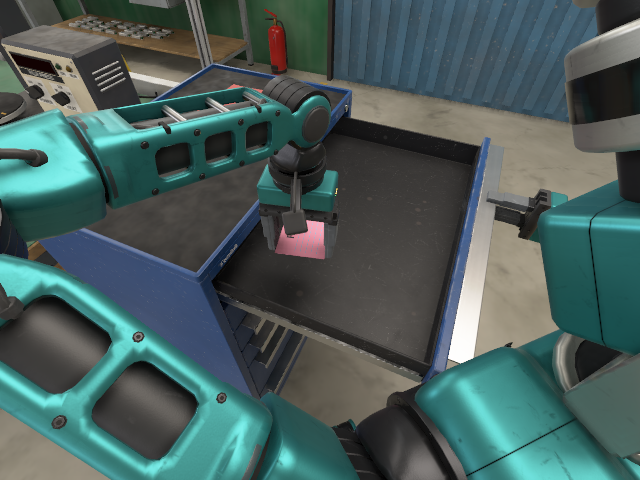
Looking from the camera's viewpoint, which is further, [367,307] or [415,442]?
[367,307]

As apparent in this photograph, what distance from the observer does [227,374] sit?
868 mm

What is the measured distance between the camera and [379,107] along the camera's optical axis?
2845 mm

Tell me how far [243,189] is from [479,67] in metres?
2.701

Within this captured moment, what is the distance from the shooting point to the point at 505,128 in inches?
103.29

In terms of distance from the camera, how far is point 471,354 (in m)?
0.476

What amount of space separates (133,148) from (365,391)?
1.318 meters

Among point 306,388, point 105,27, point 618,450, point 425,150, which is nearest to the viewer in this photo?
point 618,450

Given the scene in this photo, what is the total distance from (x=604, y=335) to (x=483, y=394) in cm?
7.7

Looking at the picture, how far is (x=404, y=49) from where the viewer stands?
2774mm

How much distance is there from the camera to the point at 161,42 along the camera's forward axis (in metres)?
3.241

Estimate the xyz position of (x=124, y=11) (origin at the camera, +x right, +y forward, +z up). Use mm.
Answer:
(-2125, 3695, 2484)

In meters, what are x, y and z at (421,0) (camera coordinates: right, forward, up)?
(0.747, 2.501, 1.763)

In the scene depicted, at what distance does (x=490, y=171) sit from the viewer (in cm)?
75.3

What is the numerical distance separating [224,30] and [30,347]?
392.6 centimetres

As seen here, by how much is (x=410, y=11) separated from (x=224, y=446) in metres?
3.100

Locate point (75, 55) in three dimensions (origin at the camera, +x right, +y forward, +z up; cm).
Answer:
(-60.3, 83.8, 45.5)

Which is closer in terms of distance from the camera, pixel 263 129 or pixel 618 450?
pixel 618 450

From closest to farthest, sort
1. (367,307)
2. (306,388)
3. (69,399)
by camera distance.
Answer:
(69,399), (367,307), (306,388)

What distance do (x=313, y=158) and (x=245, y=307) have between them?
32.7 cm

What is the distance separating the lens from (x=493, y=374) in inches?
8.95

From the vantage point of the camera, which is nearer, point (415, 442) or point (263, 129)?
point (415, 442)

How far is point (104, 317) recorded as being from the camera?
0.604 ft
